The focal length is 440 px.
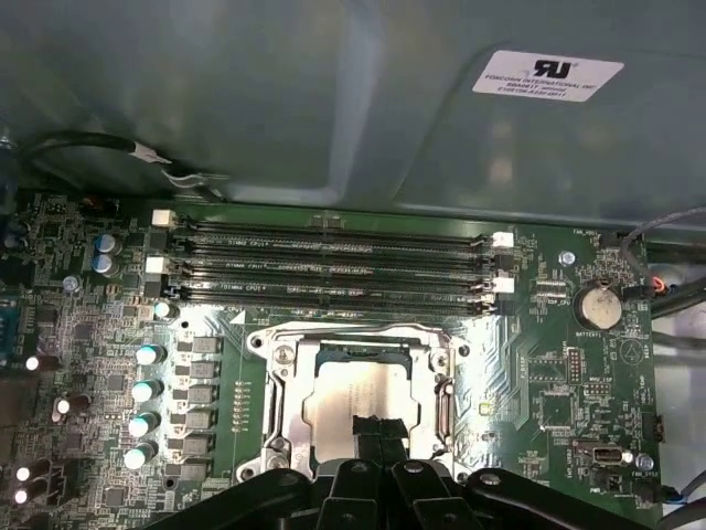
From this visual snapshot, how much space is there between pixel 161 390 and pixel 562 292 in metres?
0.193

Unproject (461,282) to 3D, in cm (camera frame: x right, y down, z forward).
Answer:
(5.2, 0.6, 20.8)

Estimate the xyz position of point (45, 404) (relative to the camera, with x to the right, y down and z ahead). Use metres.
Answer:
(-0.132, 0.058, 0.185)

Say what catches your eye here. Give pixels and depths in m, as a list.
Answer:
- socket (277, 414): 0.189 m
- cpu (359, 399): 0.190 m

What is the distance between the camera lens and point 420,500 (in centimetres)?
9.6

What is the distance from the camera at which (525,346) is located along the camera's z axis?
0.684ft

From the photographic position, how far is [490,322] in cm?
20.8

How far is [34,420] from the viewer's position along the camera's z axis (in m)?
0.183

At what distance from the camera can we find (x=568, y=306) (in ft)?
0.701

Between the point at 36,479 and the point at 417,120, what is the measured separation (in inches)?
7.78

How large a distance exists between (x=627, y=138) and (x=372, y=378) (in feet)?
0.426

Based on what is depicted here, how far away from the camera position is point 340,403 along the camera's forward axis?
189 millimetres

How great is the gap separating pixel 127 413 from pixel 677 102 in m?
0.224

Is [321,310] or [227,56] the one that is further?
[321,310]

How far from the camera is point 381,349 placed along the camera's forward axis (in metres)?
0.197

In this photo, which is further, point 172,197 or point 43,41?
point 172,197

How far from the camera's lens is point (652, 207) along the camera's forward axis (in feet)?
0.630

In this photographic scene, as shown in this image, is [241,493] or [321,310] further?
[321,310]
